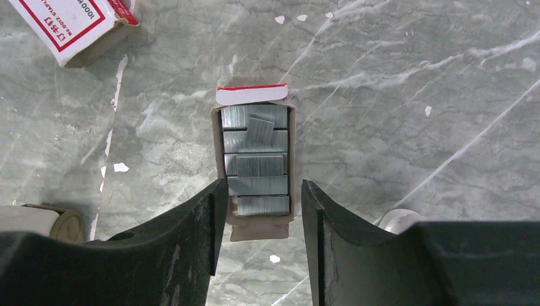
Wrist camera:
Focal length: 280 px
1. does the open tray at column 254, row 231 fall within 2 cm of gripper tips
no
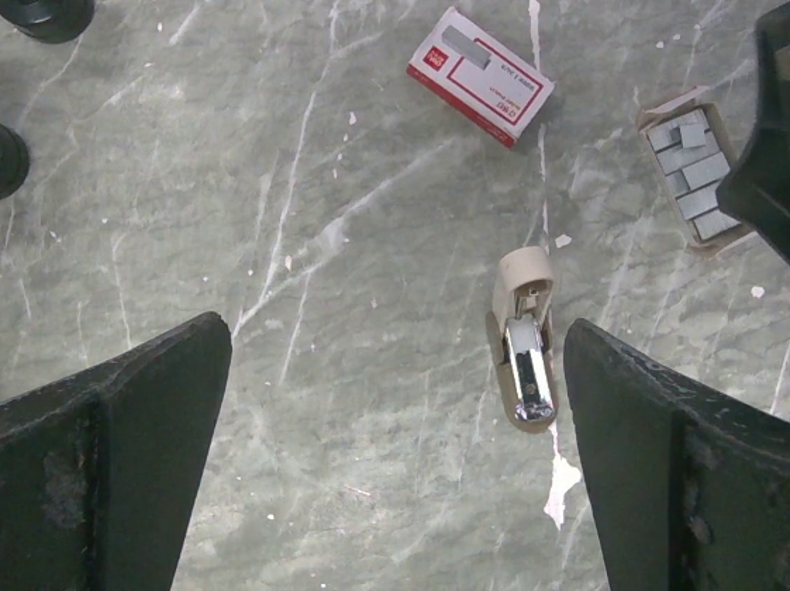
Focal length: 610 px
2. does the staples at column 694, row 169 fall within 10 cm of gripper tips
no
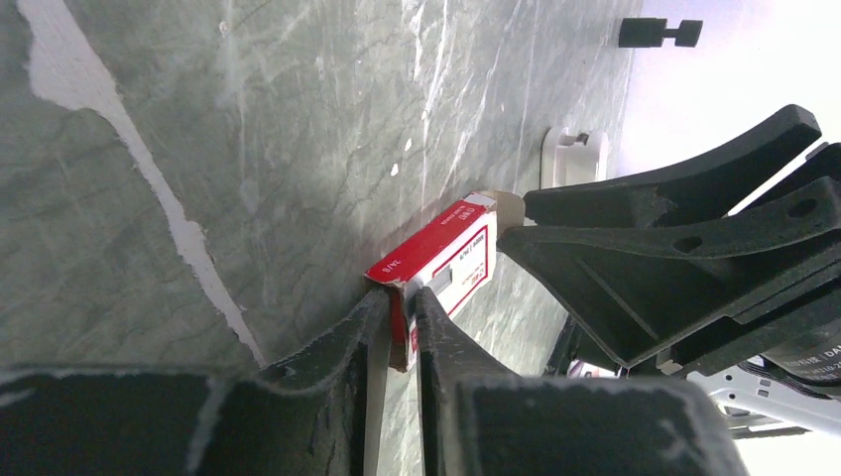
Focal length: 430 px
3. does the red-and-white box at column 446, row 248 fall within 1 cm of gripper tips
no
